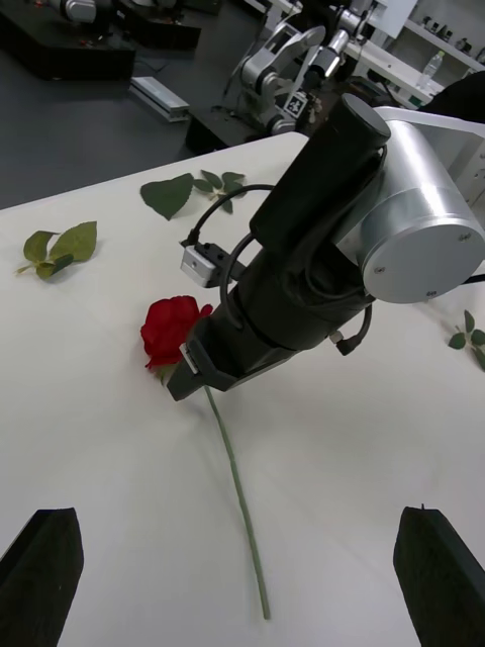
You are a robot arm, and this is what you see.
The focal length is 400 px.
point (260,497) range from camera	39 cm
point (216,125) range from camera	232 cm
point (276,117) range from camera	230 cm
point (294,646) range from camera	32 cm
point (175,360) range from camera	41 cm
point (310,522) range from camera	39 cm
